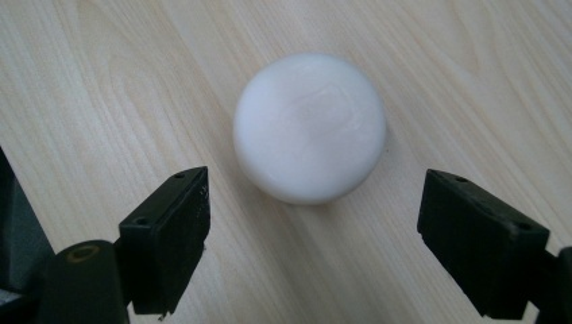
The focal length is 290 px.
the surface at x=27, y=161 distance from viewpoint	14.7 centimeters
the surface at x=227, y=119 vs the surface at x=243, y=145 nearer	the surface at x=243, y=145
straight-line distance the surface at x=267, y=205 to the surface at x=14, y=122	13.7 centimeters
